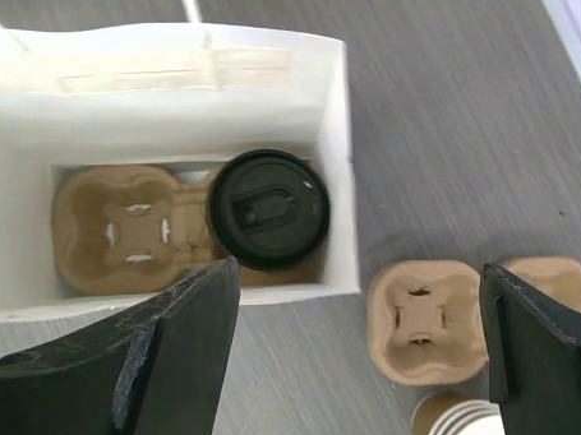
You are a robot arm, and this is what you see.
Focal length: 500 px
> Which way does the brown cup carrier at (425, 336) slide in the picture if it's pulled away from the black lid at (267, 207), left or right?
Right
> If this shot were displayed mirrored, like a selfie preview, is the brown cup carrier at (425, 336) on the right or left of the black lid at (267, 207)?
Left
> If you cropped rows off the bottom of the photo one at a time, which of the black lid at (267, 207) or the brown cup carrier at (425, 336) would disappear first?
The brown cup carrier
